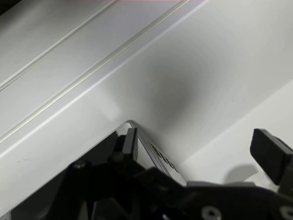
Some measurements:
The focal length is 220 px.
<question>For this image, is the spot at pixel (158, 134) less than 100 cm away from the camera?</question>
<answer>Yes</answer>
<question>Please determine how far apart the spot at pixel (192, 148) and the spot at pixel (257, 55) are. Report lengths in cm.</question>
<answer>35.3 cm</answer>
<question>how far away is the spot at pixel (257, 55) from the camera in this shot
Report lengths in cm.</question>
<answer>60.0 cm</answer>
